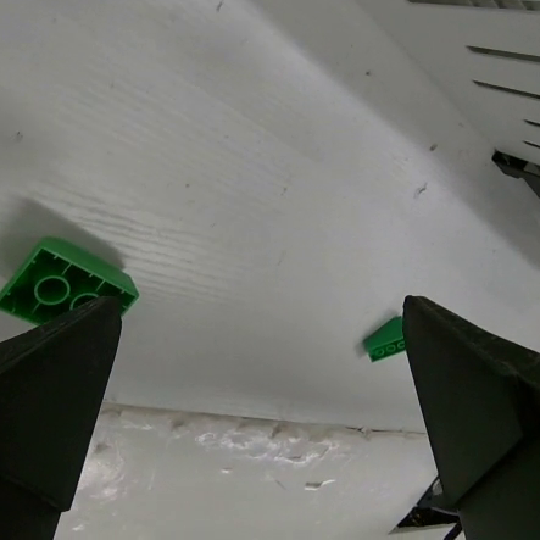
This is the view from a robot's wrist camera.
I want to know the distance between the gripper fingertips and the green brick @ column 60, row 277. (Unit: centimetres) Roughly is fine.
The fingertips are 9 cm from the green brick @ column 60, row 277.
